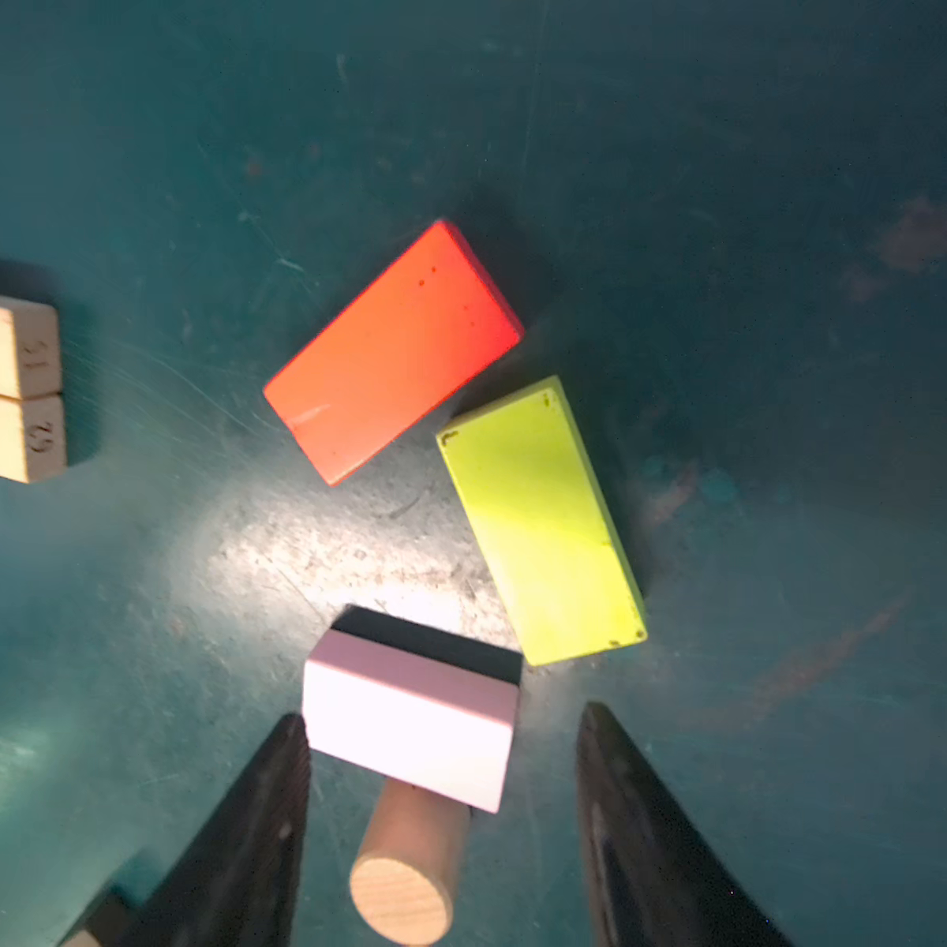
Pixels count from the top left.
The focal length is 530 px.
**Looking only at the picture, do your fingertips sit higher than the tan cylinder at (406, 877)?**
Yes.

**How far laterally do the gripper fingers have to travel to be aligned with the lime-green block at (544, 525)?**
Maybe 2.8 cm to the right.

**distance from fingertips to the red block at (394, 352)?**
approx 7.4 cm

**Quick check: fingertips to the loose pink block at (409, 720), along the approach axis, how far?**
Estimated 3.6 cm.

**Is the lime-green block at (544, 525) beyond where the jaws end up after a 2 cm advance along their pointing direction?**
Yes.

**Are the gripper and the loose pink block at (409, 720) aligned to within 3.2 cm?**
No.

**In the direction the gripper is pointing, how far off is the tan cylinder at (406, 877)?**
Approximately 1.5 cm.

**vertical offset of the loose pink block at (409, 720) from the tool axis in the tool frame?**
Shift 4.3 cm down.

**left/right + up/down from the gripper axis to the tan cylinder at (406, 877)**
Move 0.5 cm to the left and 7.4 cm down.

